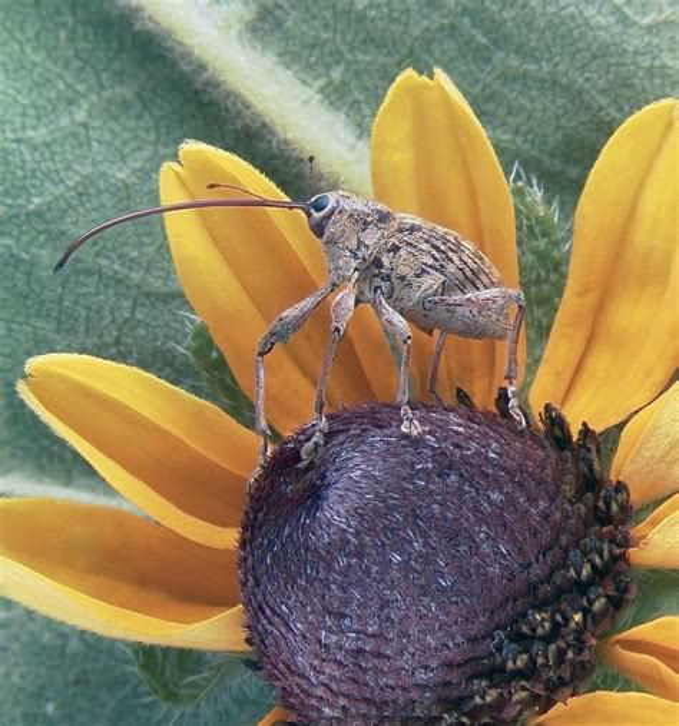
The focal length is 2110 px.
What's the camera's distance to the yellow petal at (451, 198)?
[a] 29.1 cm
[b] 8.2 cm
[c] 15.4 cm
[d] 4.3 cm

b

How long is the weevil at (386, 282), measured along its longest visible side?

1.6 cm

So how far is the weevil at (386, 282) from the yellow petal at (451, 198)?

0.5 cm

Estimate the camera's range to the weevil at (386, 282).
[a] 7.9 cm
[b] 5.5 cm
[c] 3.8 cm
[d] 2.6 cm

a

